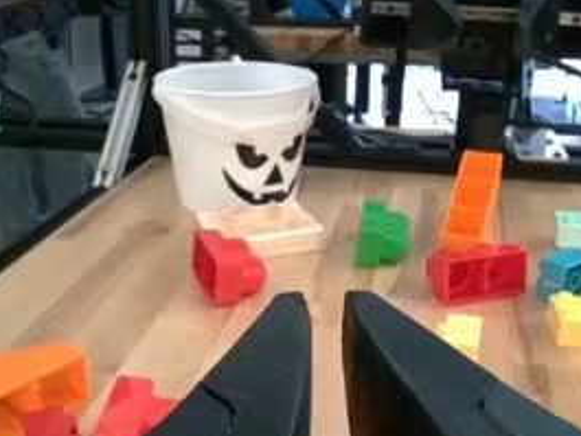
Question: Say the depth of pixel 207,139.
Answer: That's 60.5cm.

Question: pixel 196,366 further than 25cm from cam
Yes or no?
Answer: Yes.

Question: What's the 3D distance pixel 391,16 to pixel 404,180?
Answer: Best guess: 20.5cm.

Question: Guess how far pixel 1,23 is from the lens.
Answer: Depth: 87.8cm.

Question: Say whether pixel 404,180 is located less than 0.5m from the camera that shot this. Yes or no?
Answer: No.

